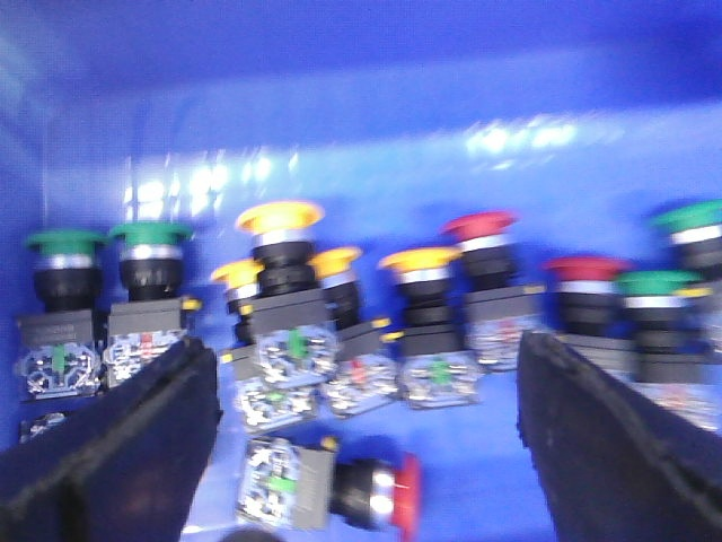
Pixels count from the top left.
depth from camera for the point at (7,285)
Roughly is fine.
25 cm
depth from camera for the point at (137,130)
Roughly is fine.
31 cm
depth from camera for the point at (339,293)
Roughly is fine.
26 cm
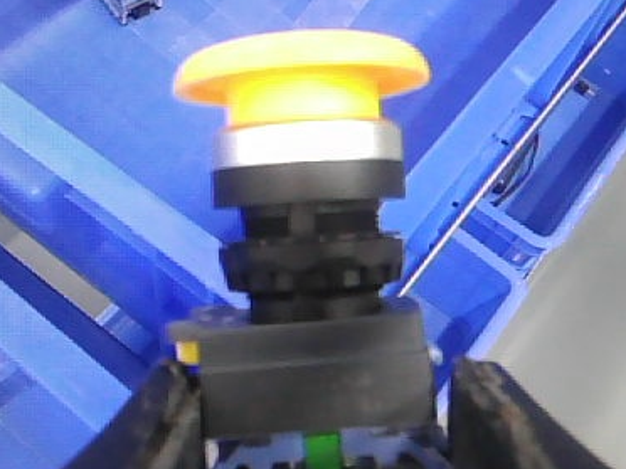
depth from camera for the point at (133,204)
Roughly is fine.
27 cm
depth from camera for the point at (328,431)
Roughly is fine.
11 cm
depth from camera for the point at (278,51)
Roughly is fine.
11 cm
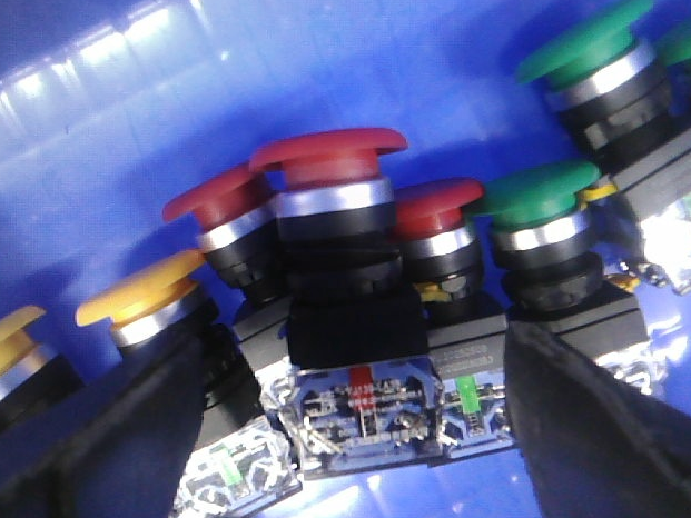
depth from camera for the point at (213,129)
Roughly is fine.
17 cm
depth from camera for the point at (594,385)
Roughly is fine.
8 cm
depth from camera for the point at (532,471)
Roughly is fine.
10 cm
